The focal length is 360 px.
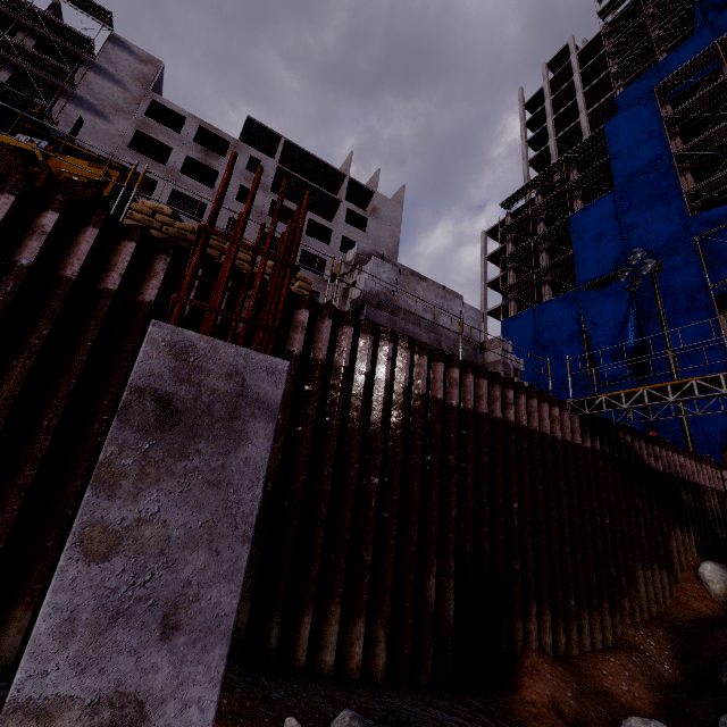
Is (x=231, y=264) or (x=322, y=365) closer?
(x=231, y=264)

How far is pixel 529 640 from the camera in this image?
7.88m

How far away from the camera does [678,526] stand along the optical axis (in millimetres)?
12555

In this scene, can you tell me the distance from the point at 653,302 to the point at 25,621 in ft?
109

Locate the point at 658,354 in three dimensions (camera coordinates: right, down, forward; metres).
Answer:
(19.89, -0.57, 24.53)

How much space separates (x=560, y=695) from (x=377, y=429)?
231 inches

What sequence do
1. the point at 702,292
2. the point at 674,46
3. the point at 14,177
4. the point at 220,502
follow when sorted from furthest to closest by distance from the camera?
the point at 674,46 > the point at 702,292 > the point at 14,177 > the point at 220,502

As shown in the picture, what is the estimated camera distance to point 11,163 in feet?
22.6

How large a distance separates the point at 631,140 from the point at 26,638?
43857 millimetres

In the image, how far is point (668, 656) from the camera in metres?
8.78

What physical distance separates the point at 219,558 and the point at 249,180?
4019cm

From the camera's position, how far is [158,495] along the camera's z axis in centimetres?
135

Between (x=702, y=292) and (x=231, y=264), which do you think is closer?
(x=231, y=264)

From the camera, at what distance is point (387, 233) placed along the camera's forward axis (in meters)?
43.7

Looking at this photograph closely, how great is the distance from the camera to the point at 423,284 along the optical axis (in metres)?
10.1

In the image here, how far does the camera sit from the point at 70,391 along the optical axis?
4.84 meters

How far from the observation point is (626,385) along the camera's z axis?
25672 mm

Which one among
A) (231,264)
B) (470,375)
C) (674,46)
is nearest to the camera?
(231,264)

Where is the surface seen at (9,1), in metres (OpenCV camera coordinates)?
(-26.69, -27.29, 27.42)

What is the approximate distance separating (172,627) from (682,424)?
22.7 m

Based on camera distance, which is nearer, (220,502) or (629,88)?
(220,502)

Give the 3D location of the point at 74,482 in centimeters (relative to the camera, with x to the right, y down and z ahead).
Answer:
(-367, 151, 461)

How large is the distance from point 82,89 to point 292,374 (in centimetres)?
3852
